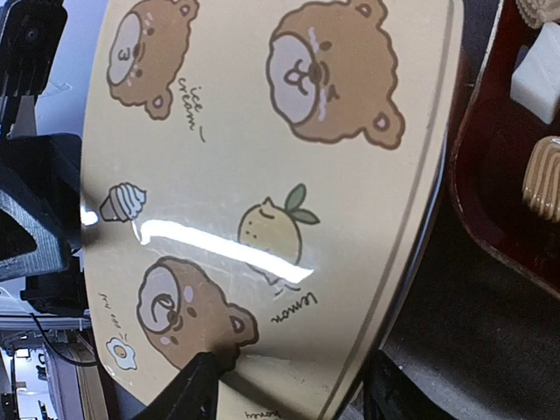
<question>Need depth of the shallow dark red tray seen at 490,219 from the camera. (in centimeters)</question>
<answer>About 9.4 cm from the camera.</answer>
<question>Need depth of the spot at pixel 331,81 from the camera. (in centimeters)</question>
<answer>About 6.5 cm from the camera.</answer>
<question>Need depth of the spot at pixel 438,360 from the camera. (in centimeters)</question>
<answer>About 10.4 cm from the camera.</answer>
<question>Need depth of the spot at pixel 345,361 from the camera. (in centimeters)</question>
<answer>About 7.5 cm from the camera.</answer>
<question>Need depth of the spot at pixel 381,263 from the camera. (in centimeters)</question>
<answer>About 6.8 cm from the camera.</answer>
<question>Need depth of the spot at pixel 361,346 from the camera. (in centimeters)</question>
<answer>About 7.3 cm from the camera.</answer>
